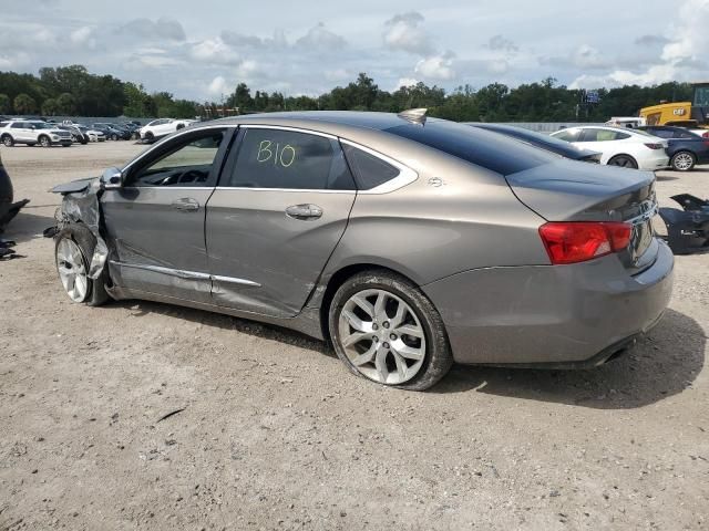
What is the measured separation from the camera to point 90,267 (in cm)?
501

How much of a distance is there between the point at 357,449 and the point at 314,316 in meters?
1.05

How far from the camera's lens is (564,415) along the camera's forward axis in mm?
3291

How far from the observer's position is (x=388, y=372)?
365 cm

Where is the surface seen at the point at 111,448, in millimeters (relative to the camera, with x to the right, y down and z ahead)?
(-1230, 928, 3080)

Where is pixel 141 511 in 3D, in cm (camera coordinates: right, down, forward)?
(-91, 105, 260)

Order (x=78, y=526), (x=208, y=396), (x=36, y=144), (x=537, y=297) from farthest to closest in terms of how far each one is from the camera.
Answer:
(x=36, y=144) → (x=208, y=396) → (x=537, y=297) → (x=78, y=526)

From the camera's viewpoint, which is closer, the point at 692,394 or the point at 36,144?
the point at 692,394

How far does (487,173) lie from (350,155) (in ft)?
2.77

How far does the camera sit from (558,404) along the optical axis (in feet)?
11.2

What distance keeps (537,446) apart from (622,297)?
0.85 meters

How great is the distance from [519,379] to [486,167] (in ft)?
4.36

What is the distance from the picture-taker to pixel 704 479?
8.82ft

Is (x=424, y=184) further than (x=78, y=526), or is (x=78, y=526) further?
(x=424, y=184)

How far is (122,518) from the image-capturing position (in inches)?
101

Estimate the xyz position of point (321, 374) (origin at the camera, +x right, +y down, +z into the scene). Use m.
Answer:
(-0.21, 0.70, 3.88)

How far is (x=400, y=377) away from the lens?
3.57 metres

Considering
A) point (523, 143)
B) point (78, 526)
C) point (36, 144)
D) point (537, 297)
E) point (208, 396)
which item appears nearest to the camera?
point (78, 526)

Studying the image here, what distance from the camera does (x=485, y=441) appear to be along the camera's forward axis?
3064mm

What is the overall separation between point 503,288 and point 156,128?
45.1 m

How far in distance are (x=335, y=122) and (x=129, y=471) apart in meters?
2.33

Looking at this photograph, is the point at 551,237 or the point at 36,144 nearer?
the point at 551,237

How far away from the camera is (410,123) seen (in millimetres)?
4004
